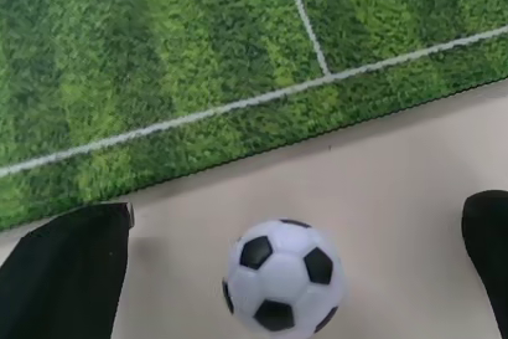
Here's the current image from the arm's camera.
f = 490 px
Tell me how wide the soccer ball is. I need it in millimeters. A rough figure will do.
approx. 23 millimeters

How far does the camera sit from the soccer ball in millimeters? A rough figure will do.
approx. 87 millimeters

